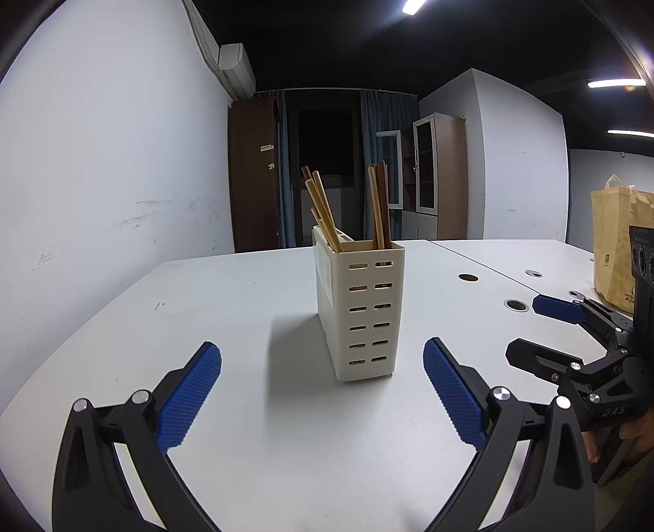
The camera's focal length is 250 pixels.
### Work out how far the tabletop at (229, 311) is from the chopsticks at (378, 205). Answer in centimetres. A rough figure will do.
It comes to 41 cm.

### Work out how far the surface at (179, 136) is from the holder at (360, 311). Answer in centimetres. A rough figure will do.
It comes to 138 cm.

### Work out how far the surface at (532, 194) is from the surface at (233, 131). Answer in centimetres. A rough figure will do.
It comes to 305 cm.

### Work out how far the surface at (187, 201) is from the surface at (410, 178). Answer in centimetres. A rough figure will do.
It comes to 231 cm.

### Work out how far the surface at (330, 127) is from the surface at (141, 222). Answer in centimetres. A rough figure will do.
It comes to 285 cm.

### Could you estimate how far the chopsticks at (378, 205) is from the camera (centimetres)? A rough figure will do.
About 25 cm.

